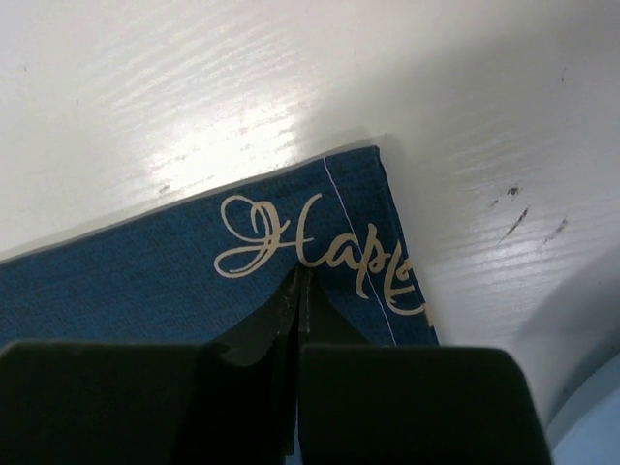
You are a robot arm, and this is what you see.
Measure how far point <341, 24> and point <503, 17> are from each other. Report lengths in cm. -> 4.7 cm
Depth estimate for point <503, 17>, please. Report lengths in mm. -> 109 mm
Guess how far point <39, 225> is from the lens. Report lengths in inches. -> 6.2 in
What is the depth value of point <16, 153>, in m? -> 0.146 m
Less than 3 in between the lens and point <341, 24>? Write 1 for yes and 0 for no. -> 0
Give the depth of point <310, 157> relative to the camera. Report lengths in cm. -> 13.1 cm
